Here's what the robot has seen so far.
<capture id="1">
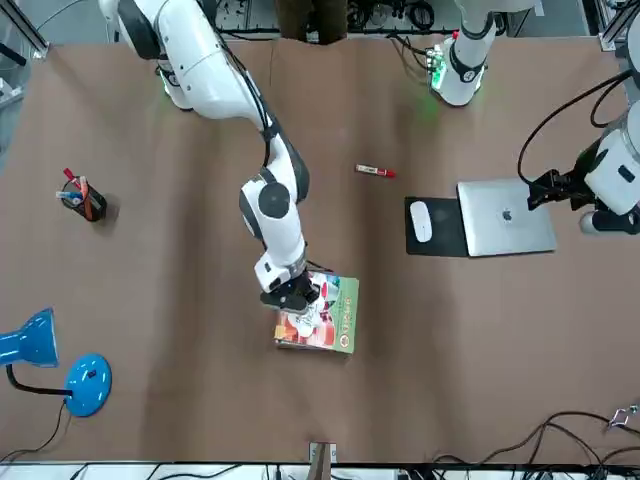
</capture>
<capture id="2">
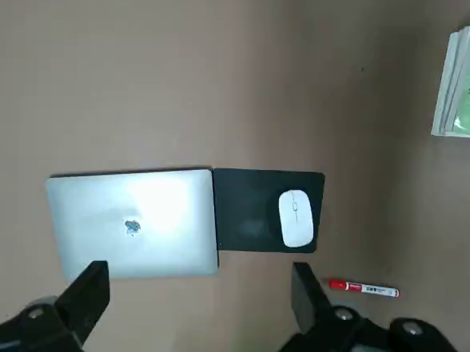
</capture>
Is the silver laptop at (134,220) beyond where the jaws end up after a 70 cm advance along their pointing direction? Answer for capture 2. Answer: no
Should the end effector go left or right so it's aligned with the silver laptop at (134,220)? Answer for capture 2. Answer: For alignment with the silver laptop at (134,220), the direction of travel is left.
